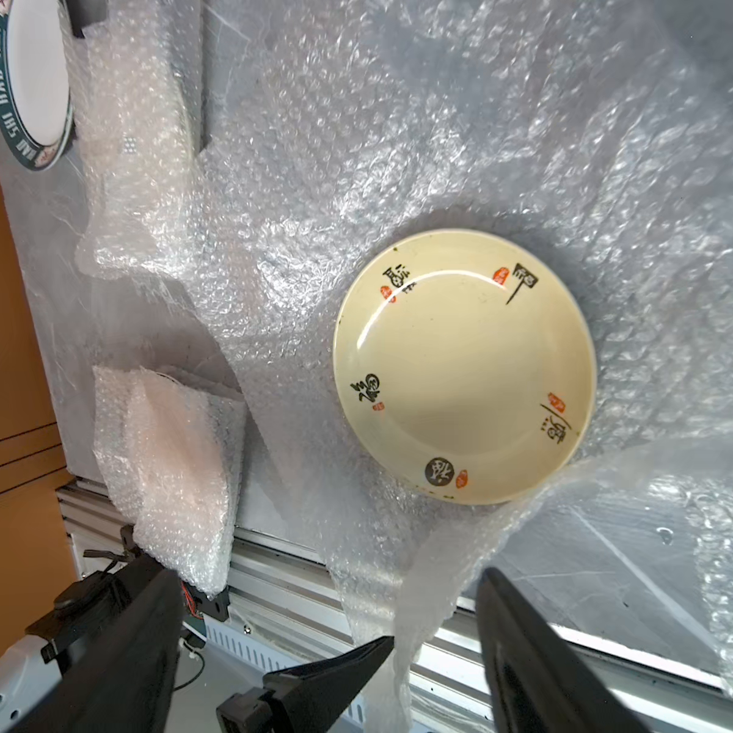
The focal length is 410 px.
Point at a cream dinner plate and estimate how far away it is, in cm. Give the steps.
Position in the image: (462, 365)
Edge pixels: (358, 437), (569, 292)
Size in pixels = sqrt((569 - 358)^2 + (437 - 292)^2) = 256 px
Real size: about 15.5 cm
Depth = focal length * real size / size in pixels = 410 * 15.5 / 256 = 24.8 cm
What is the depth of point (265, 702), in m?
0.20
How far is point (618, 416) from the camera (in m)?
0.21
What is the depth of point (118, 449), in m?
0.46
